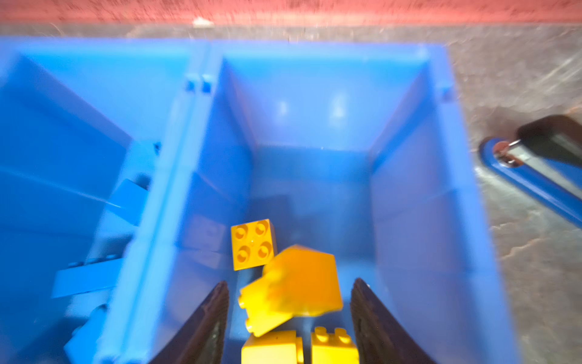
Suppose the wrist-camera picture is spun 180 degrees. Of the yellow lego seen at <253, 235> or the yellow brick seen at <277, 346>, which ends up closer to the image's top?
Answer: The yellow brick
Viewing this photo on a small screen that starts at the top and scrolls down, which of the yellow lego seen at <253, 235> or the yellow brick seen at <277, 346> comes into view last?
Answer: The yellow brick
